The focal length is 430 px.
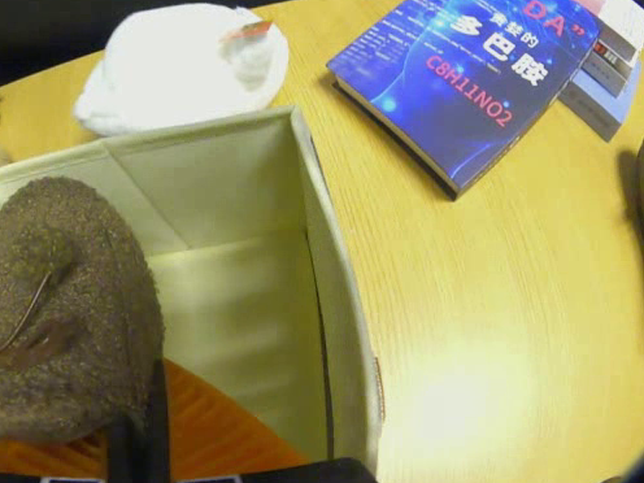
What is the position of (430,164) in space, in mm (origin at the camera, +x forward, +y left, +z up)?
(335, -92, 66)

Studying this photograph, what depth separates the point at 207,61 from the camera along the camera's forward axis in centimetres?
27.4

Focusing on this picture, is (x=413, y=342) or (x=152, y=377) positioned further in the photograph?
(x=413, y=342)

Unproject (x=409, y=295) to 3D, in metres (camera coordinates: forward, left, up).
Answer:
(0.327, -0.071, -0.047)

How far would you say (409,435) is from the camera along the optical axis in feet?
0.93

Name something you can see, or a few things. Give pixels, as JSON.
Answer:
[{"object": "storage box", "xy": [327, 256]}, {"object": "fuzzy brown shoe", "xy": [55, 309]}, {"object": "table", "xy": [509, 333]}]

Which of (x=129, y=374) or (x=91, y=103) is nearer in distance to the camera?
(x=129, y=374)

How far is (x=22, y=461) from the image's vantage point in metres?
0.07

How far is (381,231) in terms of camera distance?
0.35 m

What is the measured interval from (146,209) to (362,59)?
10.06 inches

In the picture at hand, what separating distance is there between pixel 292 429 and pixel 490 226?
0.763 ft

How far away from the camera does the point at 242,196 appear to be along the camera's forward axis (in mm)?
254

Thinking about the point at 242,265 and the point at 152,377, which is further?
the point at 242,265

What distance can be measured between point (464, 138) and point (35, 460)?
1.127 ft

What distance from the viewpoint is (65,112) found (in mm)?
415

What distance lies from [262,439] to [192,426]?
19 mm

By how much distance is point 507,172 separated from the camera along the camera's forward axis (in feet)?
1.20

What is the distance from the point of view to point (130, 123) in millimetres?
272
